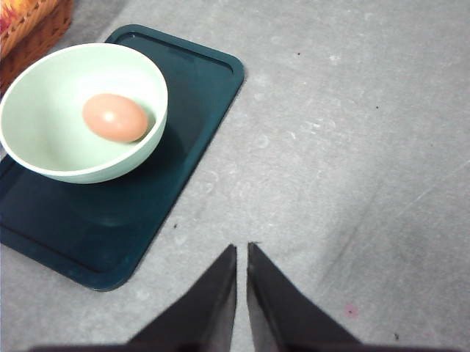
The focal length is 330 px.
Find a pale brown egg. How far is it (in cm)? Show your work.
Location: (113, 116)
Edge pixels: (83, 107), (146, 128)
Span in the image = √((146 - 83)² + (128 - 107)²) = 66 px
Physical span ≈ 5.7 cm
Depth = focal length · physical span / span in the image = 330 · 5.7 / 66 = 28.5 cm
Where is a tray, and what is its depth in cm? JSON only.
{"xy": [90, 232], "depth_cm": 28.4}
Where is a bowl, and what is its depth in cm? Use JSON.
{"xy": [46, 136], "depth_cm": 30.0}
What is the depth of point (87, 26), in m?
0.40
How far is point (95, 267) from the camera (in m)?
0.27
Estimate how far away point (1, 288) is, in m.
0.27
